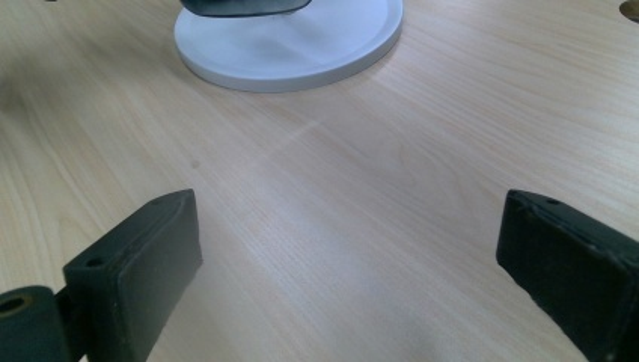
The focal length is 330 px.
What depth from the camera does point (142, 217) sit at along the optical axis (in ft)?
0.251

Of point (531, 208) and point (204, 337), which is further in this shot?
point (204, 337)

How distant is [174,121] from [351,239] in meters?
0.157

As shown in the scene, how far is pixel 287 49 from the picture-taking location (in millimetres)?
262

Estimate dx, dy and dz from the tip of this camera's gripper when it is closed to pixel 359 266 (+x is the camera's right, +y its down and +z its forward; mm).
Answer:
(11, 36, 51)

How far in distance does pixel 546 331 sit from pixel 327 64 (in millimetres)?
206

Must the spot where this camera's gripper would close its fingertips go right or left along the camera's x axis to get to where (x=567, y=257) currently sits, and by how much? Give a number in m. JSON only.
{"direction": "right", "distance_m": 0.041}

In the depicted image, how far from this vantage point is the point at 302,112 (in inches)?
9.18

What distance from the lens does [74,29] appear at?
0.333 metres

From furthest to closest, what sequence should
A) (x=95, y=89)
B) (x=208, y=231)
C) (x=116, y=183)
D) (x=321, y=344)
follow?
(x=95, y=89) > (x=116, y=183) > (x=208, y=231) > (x=321, y=344)

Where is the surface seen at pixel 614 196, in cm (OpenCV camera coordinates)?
(16.0, 0.9, 17.6)

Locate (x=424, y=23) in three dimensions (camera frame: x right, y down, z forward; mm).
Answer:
(94, -140, 290)

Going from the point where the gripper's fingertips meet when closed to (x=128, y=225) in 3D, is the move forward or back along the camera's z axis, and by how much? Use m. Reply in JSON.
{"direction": "back", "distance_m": 0.039}

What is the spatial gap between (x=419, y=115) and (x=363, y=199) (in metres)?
0.079

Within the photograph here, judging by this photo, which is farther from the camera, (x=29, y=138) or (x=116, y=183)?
(x=29, y=138)

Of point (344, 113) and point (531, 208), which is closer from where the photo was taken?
point (531, 208)

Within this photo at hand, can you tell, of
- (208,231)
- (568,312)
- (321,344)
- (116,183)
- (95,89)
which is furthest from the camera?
(95,89)

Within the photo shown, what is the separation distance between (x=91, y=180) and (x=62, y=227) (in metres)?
0.034

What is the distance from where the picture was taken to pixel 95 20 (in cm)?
34.1

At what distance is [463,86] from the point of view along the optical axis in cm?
23.7

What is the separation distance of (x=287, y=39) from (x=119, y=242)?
9.51 inches

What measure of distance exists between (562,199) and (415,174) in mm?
79

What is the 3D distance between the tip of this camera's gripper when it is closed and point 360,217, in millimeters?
70

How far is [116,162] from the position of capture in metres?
0.218

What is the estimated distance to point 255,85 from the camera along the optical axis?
24.5cm

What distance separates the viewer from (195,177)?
205mm

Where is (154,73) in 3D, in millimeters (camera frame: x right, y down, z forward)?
(-139, -91, 276)
